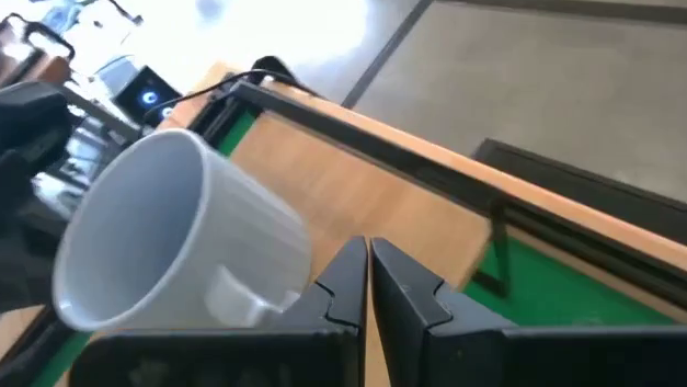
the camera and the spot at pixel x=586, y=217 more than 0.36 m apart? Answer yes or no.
no
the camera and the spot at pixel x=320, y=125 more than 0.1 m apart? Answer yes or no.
yes
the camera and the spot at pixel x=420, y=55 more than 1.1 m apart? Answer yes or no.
yes
